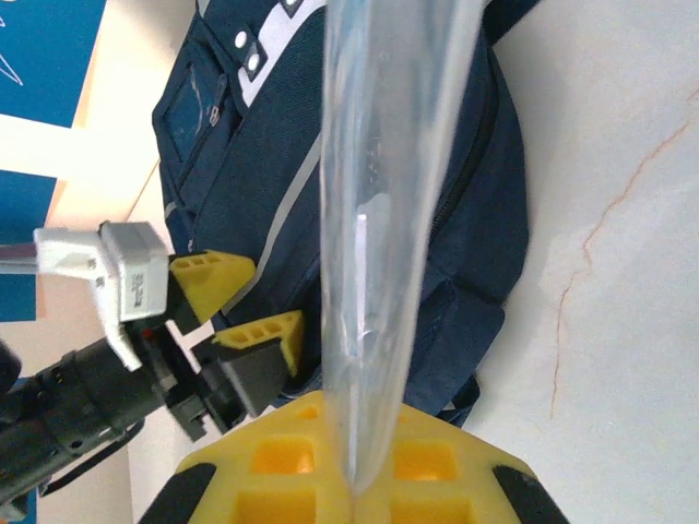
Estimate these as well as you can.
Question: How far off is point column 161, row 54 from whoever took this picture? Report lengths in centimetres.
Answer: Around 52.8 centimetres.

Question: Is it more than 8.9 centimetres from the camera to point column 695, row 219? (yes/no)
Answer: Yes

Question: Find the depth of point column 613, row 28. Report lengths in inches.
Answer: It's roughly 7.8 inches from the lens.

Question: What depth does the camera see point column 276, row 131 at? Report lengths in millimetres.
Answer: Depth: 307 millimetres.

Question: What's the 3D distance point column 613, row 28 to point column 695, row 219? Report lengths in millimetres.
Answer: Just about 97 millimetres.

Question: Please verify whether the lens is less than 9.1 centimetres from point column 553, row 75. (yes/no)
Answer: No

